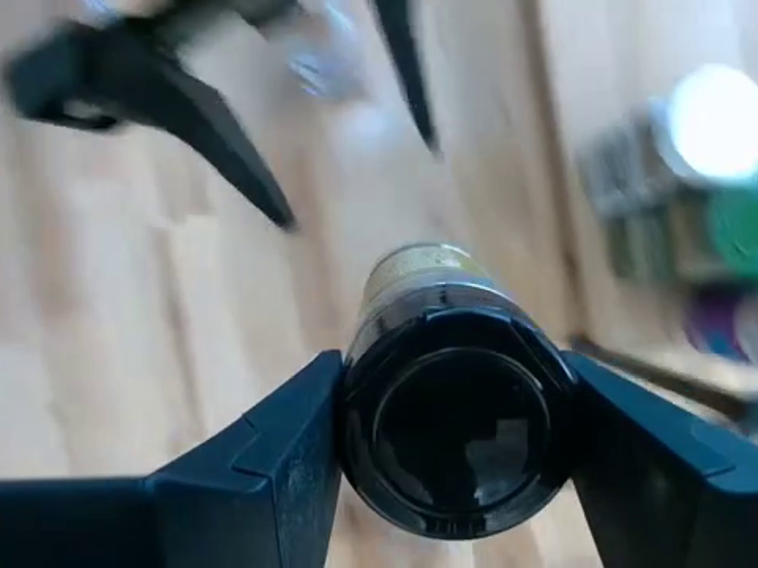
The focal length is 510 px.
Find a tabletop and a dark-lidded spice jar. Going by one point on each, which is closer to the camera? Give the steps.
Tabletop: at (78, 316), depth ≈ 35.5 cm
Dark-lidded spice jar: at (452, 414), depth ≈ 9.0 cm
Depths: 9.0 < 35.5
Closer to the camera: dark-lidded spice jar
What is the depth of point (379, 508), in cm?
9.3
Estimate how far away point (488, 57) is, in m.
0.367
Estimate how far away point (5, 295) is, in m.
0.352
